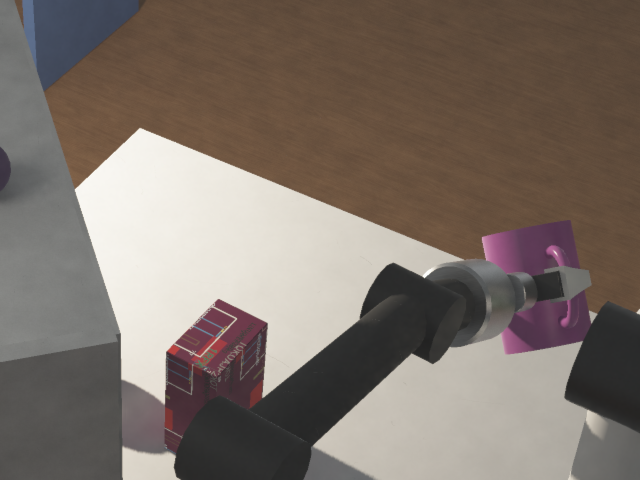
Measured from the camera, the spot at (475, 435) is 175 cm away.
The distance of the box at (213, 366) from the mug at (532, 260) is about 37 cm.
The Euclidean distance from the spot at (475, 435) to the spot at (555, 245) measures 41 cm.
